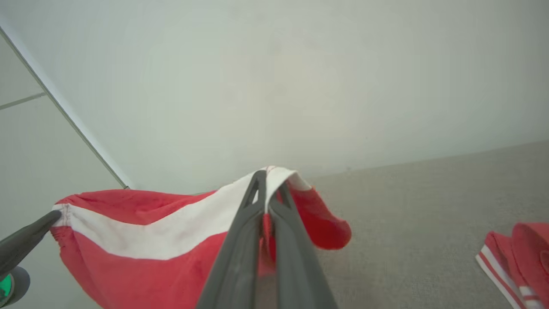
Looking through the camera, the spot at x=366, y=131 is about 500 mm away.
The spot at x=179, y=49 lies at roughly 579 mm from the camera.
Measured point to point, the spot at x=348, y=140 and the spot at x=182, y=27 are 519 mm apart.
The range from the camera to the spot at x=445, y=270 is 188 mm.
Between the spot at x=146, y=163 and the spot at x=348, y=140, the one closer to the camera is the spot at x=348, y=140.
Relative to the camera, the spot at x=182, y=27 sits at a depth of 541 mm.
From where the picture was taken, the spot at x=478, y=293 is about 163 mm away.
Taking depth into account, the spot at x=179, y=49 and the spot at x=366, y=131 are 544 mm apart.
